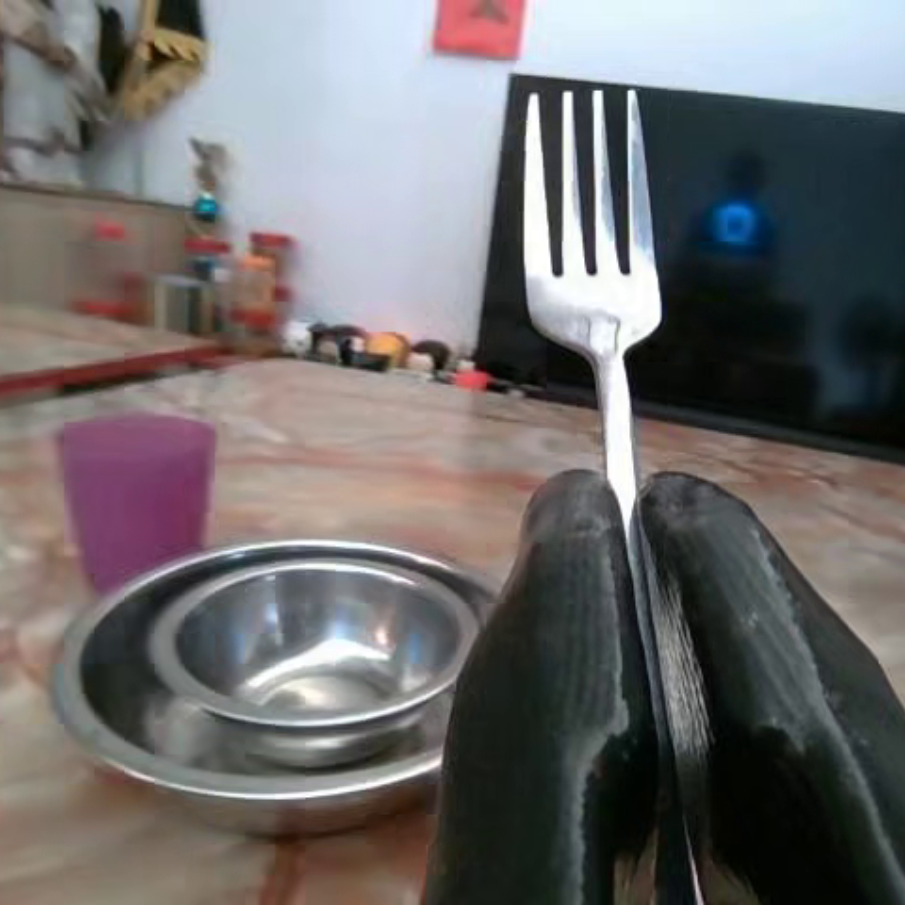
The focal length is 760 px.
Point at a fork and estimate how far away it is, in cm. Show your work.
Location: (604, 312)
Endpoints: (533, 320), (660, 307)
Size in pixels = √((660 − 533)² + (320 − 307)²) = 128 px
Real size ≈ 2.1 cm
Distance from the camera = focal length × real size / size in pixels = 760 × 2.1 / 128 = 12.5 cm
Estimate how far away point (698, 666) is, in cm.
6.5
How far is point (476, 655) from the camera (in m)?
0.07
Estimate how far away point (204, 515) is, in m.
0.40
